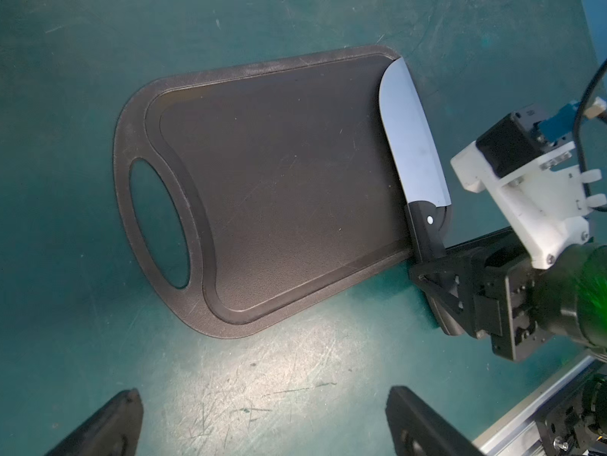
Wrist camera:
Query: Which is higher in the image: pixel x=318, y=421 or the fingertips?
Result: The fingertips are higher in the image.
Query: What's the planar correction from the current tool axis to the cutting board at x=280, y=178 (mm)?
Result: The end effector points straight at the cutting board at x=280, y=178 after shifting 12mm to the right and 32mm up.
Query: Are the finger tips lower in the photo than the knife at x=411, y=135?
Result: Yes.
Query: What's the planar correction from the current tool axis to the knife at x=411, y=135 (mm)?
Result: The end effector points straight at the knife at x=411, y=135 after shifting 147mm to the right and 60mm up.
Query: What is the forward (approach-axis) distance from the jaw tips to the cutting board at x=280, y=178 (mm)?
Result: Depth-wise, along the approach, the cutting board at x=280, y=178 lies in front of the fingers by 159mm.
